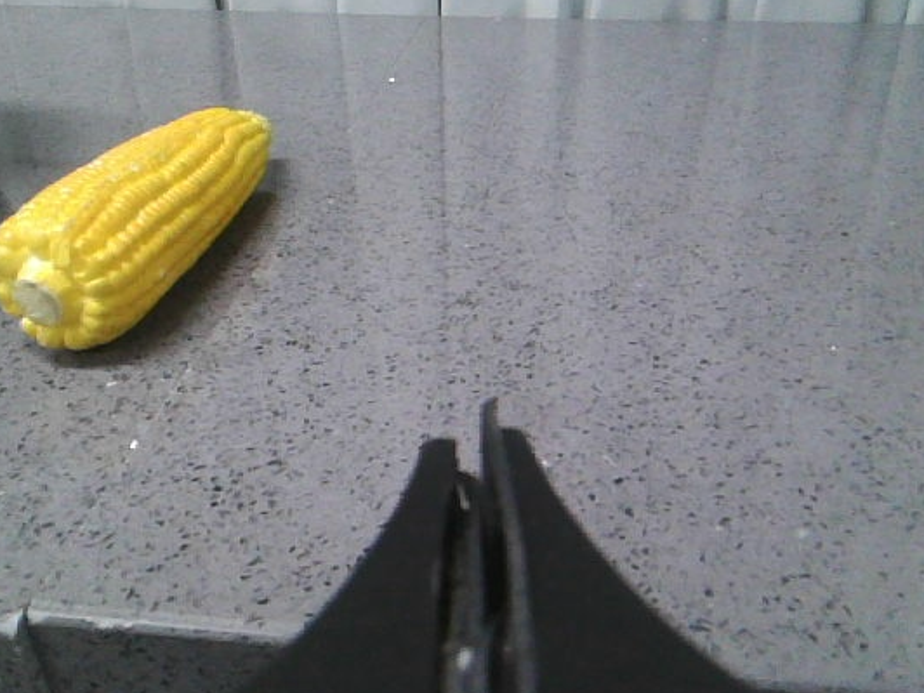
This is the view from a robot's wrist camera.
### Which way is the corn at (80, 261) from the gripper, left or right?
left

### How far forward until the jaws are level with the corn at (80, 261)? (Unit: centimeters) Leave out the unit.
14.8

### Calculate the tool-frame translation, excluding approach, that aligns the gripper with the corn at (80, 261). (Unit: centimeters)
12.0 left; 2.0 down

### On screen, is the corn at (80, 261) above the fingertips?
yes

